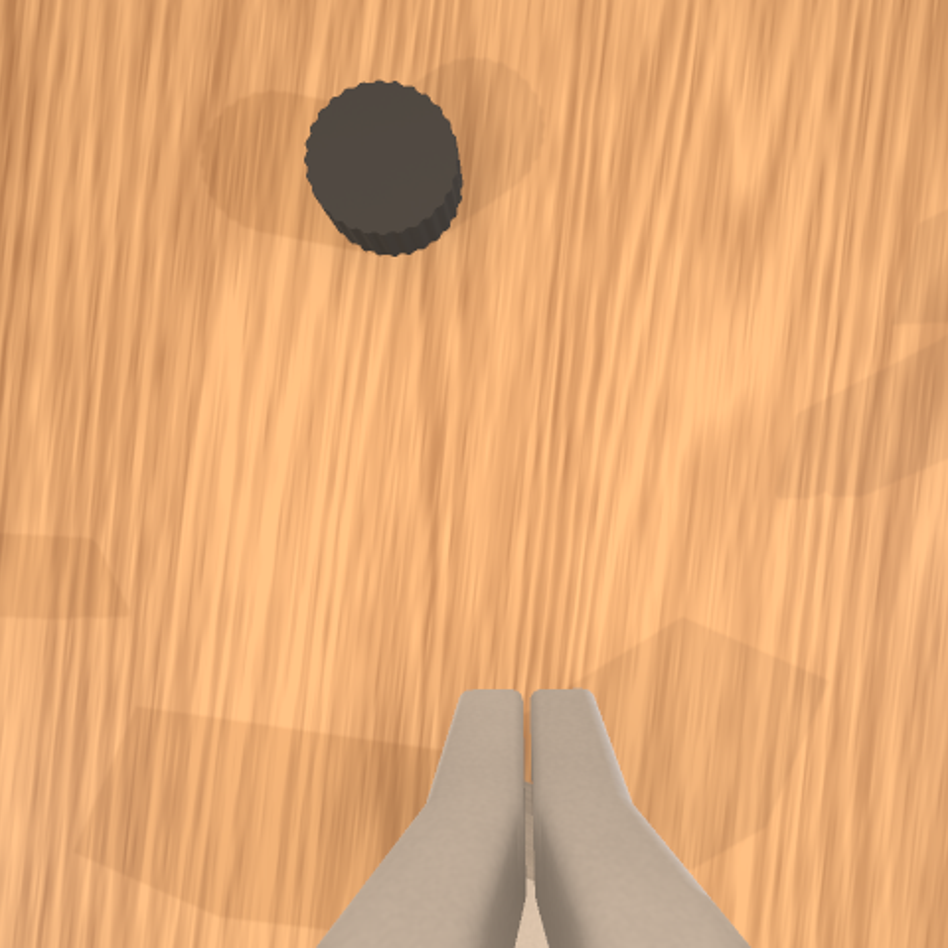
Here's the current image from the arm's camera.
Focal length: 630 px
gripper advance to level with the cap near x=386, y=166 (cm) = 5.6
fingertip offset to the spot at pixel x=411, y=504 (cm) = left by 2.5, up by 2.0 and forward by 5.3
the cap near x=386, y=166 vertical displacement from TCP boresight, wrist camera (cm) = up by 9.1
